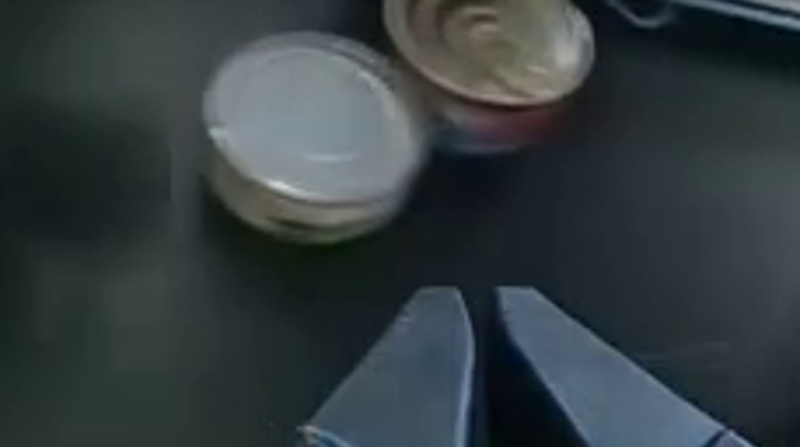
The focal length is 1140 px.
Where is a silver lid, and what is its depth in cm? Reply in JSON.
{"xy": [312, 120], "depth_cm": 44.5}
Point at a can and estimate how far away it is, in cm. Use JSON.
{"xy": [490, 36], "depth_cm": 48.7}
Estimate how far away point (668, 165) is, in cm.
51.6
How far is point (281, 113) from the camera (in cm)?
44.2
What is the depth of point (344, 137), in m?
0.444
